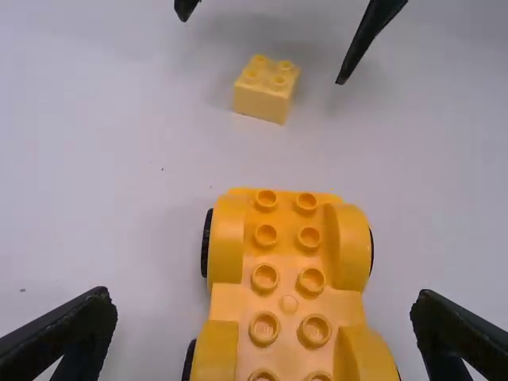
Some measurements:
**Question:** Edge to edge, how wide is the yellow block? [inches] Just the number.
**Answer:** 1.3

